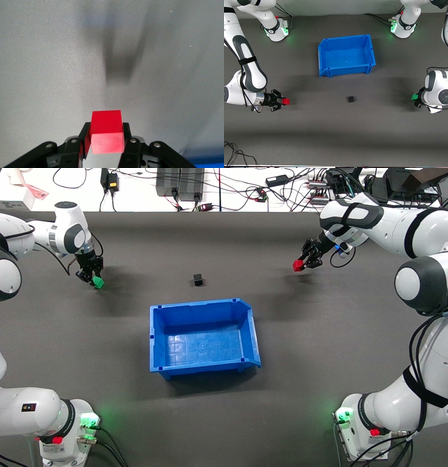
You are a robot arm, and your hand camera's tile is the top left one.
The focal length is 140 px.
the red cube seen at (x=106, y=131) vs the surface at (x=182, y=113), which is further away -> the surface at (x=182, y=113)
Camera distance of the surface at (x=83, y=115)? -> around 0.250 meters
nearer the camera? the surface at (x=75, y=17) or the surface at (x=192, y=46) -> the surface at (x=75, y=17)
